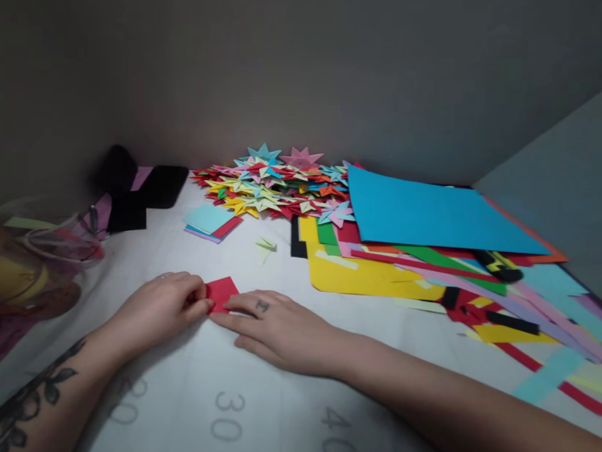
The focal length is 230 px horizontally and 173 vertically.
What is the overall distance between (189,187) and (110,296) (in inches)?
12.00

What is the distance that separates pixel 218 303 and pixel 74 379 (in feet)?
0.536

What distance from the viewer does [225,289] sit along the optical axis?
0.300 metres

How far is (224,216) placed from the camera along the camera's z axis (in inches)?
15.49

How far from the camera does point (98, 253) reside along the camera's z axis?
0.891 ft

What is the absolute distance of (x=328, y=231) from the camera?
1.398 feet

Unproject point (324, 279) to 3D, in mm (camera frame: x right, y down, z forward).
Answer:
(31, 103, 353)

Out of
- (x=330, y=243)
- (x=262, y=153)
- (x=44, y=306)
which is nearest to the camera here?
(x=44, y=306)

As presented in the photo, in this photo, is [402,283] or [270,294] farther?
[402,283]

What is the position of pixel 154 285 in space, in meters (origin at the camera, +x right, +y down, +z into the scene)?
(-0.168, 0.092, 0.233)

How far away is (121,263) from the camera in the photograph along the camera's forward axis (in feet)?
0.922

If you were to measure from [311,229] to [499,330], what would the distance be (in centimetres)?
28.3

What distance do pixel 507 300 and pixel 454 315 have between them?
0.312 feet

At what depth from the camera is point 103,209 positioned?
342 millimetres

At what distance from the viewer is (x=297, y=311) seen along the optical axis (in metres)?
0.273

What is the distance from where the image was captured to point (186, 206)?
1.304ft

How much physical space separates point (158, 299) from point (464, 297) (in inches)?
16.00

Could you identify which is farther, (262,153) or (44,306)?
(262,153)

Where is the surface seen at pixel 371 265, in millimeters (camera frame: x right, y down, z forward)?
(99, 80, 388)

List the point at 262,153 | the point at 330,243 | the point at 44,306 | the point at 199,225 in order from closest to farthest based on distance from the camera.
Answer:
the point at 44,306
the point at 199,225
the point at 330,243
the point at 262,153

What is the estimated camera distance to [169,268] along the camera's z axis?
296 millimetres

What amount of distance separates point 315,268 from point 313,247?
0.157ft

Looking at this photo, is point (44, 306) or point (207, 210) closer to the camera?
point (44, 306)
